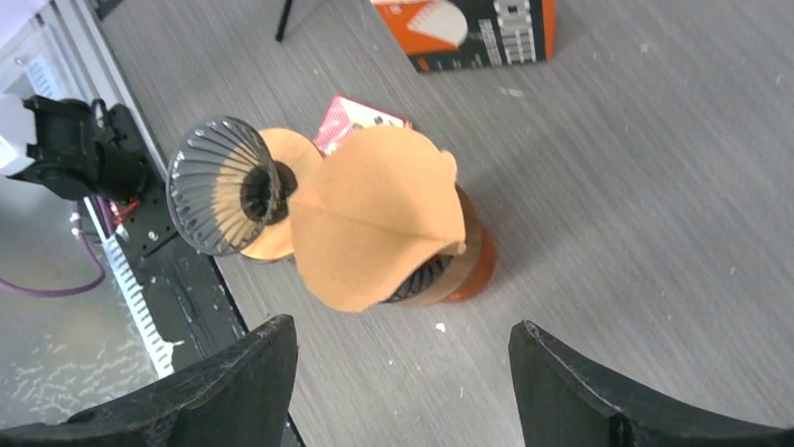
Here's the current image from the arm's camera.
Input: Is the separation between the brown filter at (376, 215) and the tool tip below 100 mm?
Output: No.
